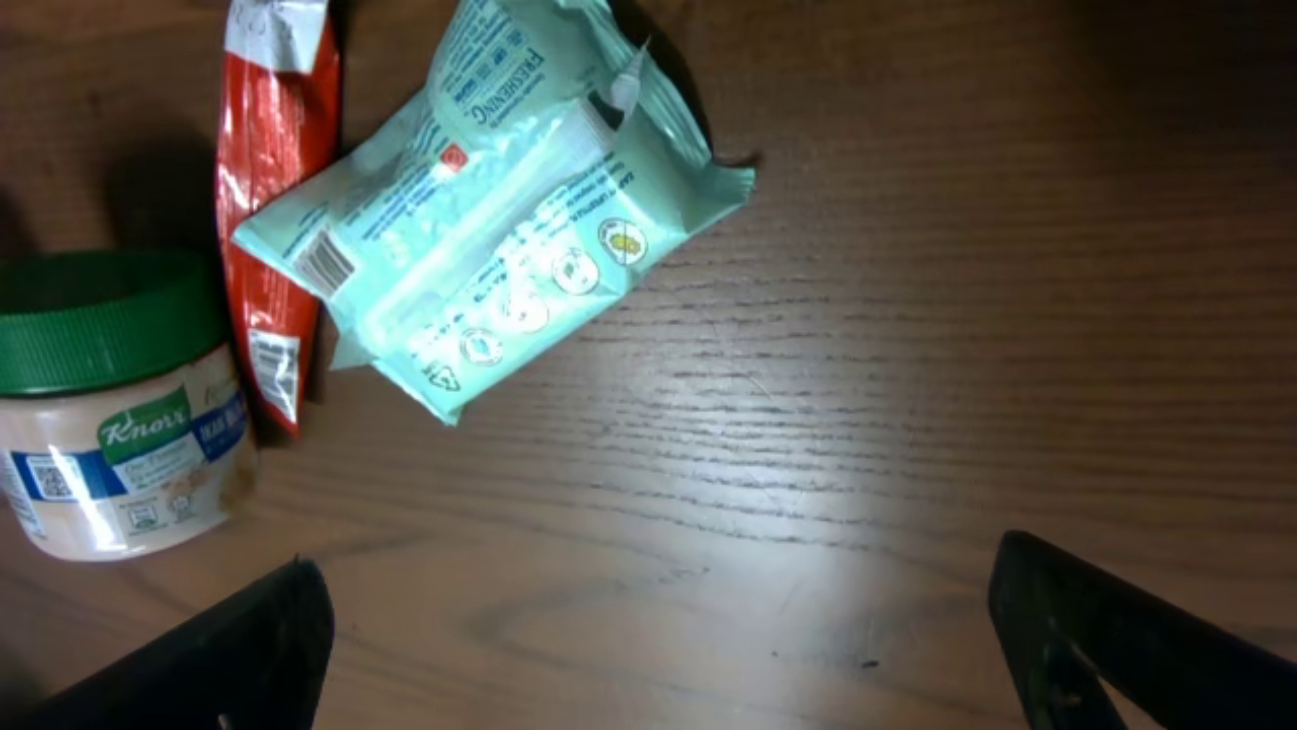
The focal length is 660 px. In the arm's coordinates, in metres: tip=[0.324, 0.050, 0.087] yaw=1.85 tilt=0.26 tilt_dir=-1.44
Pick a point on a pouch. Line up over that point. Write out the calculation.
Pouch: at (497, 205)
Spot straight below the gripper: (734, 354)
Gap right in the picture ≈ -0.052 m
Gap up in the picture ≈ 0.044 m
Picture right, in the arm's axes = (cos(yaw), sin(yaw)) = (cos(1.85), sin(1.85)) = (-0.276, 0.961)
Picture up, in the arm's axes = (-sin(yaw), cos(yaw)) = (-0.961, -0.276)
Move = gap right * picture right + gap up * picture up = -0.052 * (-0.276, 0.961) + 0.044 * (-0.961, -0.276) = (-0.028, -0.062) m
Target = tip + move = (0.324, 0.050) + (-0.028, -0.062) = (0.296, -0.012) m
Length of the move = sqrt((-0.028)^2 + (-0.062)^2) = 0.068 m
Lined up before the move (within 0.02 m)? 0.068 >= 0.02, so no
